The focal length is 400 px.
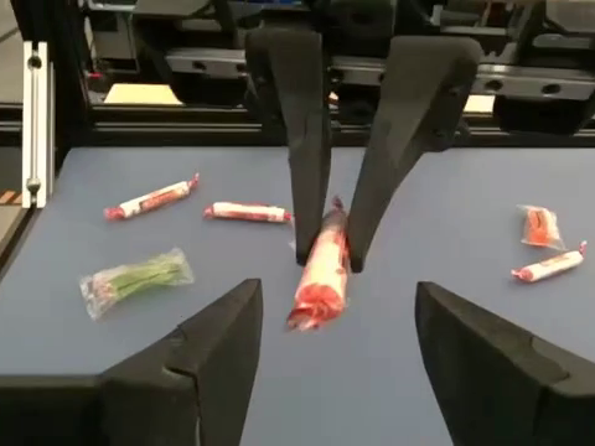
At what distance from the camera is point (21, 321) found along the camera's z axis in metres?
0.258

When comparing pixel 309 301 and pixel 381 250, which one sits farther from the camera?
pixel 381 250

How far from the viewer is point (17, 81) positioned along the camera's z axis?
96.25 inches

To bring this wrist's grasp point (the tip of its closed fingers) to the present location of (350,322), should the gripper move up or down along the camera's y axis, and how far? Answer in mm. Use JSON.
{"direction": "down", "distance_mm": 50}

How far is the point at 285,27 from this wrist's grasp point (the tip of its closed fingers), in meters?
0.098

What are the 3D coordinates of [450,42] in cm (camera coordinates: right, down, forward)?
(4.9, -5.8, 12.7)

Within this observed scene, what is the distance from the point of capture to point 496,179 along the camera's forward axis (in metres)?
0.445

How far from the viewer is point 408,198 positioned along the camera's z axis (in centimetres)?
40.1

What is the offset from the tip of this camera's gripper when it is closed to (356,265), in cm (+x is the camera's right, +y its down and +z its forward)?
(0.7, -0.5, 2.3)

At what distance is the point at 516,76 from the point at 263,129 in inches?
13.27

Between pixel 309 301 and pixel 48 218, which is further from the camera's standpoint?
pixel 48 218

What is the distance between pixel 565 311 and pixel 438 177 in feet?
0.614

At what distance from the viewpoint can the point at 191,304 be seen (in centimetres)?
27.9

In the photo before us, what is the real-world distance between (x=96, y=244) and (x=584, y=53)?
12.81 inches

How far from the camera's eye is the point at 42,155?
359 millimetres

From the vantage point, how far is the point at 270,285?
0.978ft

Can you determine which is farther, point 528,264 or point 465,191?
point 465,191

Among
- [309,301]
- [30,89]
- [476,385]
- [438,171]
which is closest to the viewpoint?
[476,385]

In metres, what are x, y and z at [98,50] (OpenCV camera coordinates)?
(-1.146, -0.997, 2.328)

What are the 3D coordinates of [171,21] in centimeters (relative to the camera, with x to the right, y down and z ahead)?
(-5.1, -8.1, 16.3)

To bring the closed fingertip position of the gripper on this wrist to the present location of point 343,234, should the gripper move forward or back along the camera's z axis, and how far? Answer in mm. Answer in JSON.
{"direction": "forward", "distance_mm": 26}

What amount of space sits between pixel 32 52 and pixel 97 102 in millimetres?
113

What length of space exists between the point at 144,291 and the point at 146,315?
22 millimetres

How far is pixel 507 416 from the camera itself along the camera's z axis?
65mm

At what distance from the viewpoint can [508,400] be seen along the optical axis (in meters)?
0.065

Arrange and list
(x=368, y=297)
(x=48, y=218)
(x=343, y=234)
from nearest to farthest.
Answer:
(x=343, y=234) < (x=368, y=297) < (x=48, y=218)

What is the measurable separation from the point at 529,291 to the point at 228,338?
1.032ft
